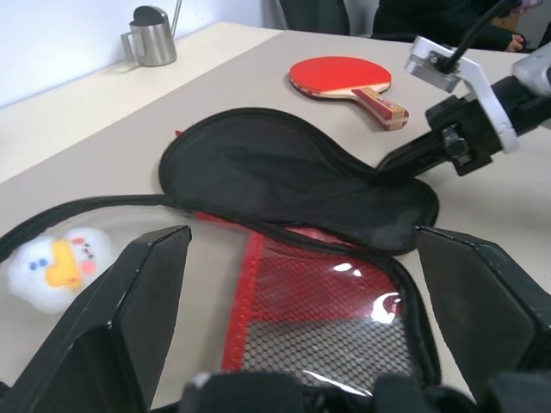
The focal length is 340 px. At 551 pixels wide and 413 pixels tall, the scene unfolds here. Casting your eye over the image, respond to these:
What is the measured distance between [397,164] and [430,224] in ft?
0.219

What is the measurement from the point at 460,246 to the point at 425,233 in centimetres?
1.9

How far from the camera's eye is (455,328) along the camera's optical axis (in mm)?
81

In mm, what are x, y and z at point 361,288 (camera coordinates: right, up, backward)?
(62, -59, -255)

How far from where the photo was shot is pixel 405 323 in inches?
9.15

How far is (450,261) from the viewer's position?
84 millimetres

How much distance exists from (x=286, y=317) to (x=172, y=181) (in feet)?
0.646

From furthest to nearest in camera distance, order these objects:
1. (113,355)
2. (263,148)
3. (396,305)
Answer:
1. (263,148)
2. (396,305)
3. (113,355)

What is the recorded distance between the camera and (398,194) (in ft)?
1.113

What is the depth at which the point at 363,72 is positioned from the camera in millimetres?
599

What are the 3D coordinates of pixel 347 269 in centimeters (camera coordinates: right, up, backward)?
(5.4, -4.7, -26.8)

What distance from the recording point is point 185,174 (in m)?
0.366

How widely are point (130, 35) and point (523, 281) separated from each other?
31.27 inches

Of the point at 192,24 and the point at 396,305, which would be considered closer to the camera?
the point at 396,305

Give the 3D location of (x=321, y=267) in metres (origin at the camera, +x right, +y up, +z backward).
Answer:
(0.034, -0.045, -0.269)

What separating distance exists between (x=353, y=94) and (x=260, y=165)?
24.2 cm

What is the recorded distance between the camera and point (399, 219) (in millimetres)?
311

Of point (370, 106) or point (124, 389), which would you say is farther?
point (370, 106)

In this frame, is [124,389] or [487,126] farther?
[487,126]

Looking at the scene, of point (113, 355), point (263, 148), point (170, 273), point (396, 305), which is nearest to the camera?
point (113, 355)

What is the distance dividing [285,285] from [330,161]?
178 mm

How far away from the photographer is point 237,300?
0.247 metres

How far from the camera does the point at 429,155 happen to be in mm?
314
